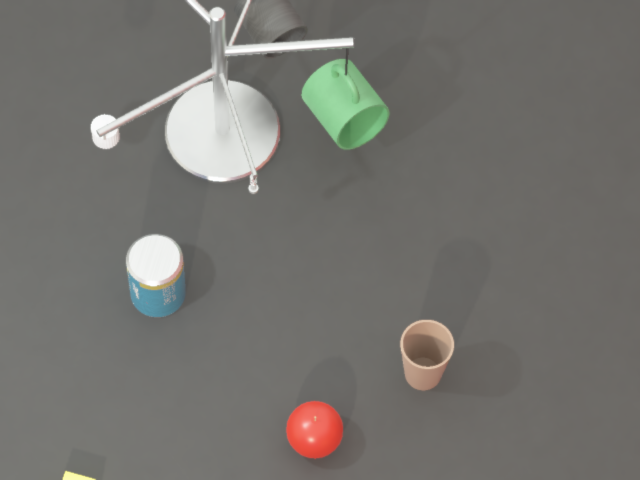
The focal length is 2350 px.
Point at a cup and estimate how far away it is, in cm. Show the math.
Position in the image: (425, 353)
Opposite edges: (402, 355), (451, 355)
Size in the image = 451 − 402 = 49 px
Physical size ≈ 6.7 cm
Distance from the camera = focal length × physical size ÷ size in the image = 2350 × 6.7 ÷ 49 = 321.3 cm
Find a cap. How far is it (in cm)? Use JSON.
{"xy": [109, 136], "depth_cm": 307.2}
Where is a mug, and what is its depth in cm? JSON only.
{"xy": [272, 22], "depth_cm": 313.7}
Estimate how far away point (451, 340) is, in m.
3.025
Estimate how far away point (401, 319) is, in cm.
314.4
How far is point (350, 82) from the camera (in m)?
3.095
